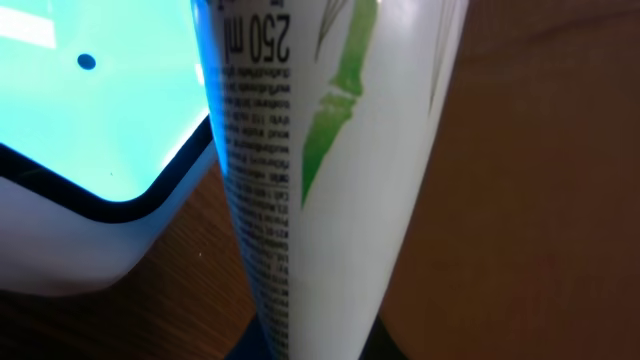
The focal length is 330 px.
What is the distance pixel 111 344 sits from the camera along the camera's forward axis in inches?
5.78

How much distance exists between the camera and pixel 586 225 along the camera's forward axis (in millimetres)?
208

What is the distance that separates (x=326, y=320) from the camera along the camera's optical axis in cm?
6.2

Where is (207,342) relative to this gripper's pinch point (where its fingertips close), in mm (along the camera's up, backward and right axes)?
(-61, -93, -64)

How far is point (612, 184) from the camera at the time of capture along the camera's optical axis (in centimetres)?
18.4

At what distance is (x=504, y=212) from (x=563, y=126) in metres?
0.074

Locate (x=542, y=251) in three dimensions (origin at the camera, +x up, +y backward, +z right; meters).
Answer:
(-0.054, -0.237, 0.166)

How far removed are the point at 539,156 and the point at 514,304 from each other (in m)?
0.168

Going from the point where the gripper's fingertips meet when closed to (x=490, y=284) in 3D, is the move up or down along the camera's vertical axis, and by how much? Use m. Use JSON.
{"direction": "down", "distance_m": 0.059}

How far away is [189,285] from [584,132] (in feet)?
0.760

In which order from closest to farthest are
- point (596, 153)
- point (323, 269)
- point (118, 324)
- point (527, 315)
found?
point (323, 269), point (118, 324), point (596, 153), point (527, 315)

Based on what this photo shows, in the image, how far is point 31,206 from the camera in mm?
88

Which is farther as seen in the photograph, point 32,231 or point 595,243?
point 595,243

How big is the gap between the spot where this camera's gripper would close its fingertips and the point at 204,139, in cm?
7.3

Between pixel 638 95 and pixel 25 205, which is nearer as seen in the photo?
pixel 25 205

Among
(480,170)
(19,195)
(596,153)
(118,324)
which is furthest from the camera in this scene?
(480,170)

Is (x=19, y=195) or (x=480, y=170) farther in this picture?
(x=480, y=170)

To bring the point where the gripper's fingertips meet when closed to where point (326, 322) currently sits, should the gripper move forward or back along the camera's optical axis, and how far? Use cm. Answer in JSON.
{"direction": "back", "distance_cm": 3.2}

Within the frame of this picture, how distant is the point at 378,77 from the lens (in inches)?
2.03

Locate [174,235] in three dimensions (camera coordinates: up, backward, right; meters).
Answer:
(-0.031, -0.178, -0.078)

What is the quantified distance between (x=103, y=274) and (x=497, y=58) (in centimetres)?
19.8

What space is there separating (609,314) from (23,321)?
0.374 meters

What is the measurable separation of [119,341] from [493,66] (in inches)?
9.04

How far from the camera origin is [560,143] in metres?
0.181

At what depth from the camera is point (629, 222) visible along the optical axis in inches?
7.72

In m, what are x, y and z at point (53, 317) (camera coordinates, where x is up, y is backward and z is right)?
(-0.057, -0.131, -0.107)

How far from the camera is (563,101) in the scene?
0.166 m
